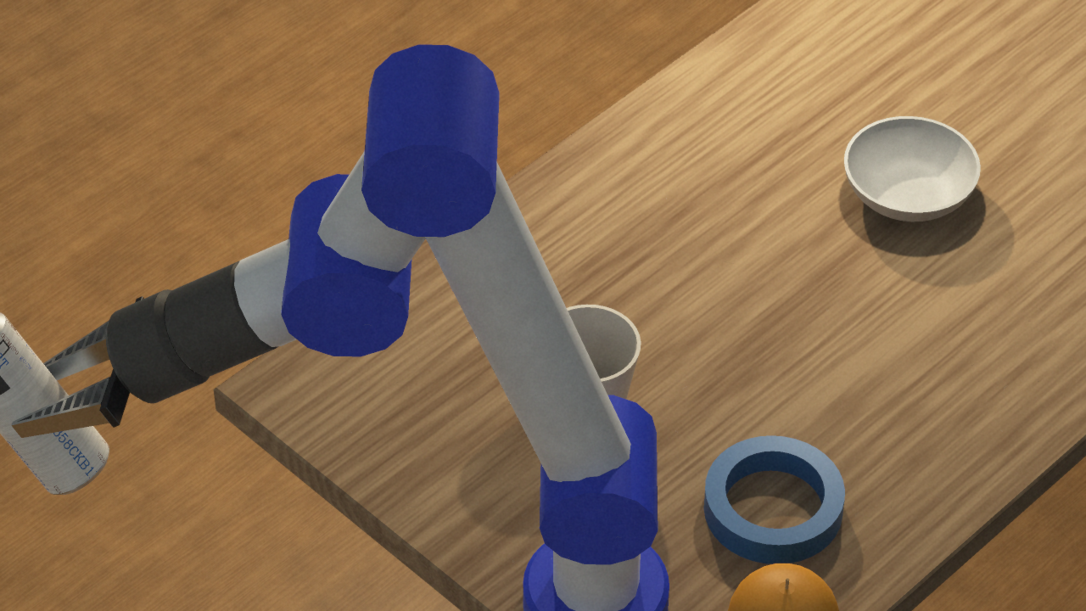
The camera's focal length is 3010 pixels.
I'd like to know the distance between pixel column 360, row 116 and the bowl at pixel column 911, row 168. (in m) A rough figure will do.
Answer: 1.2
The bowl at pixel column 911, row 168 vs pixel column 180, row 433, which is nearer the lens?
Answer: bowl at pixel column 911, row 168
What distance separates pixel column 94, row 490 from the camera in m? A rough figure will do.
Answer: 3.3
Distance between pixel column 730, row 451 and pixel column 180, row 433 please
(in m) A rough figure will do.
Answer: 1.1
